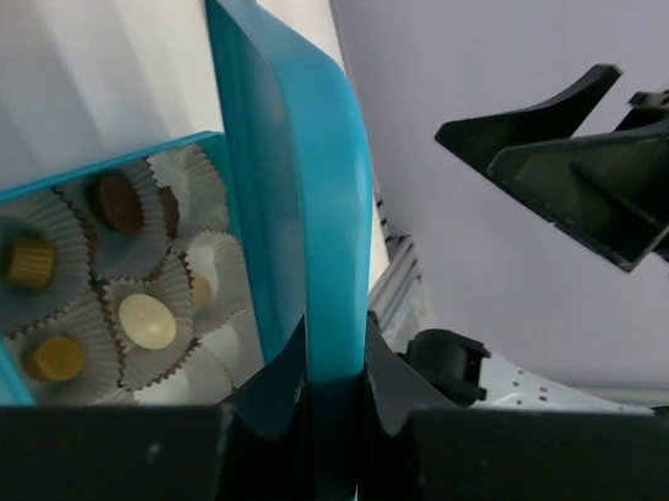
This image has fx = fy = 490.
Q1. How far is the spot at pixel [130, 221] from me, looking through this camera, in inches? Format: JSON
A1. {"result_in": 11.5}

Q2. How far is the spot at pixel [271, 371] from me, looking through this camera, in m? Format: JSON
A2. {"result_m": 0.095}

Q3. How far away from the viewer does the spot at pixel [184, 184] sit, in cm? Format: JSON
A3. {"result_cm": 33.4}

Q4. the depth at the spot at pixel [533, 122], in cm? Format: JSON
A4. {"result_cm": 31.0}

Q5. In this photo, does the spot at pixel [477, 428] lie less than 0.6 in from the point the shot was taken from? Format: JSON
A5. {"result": false}

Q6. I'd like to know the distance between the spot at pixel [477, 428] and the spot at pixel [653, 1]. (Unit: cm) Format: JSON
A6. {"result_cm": 68.2}

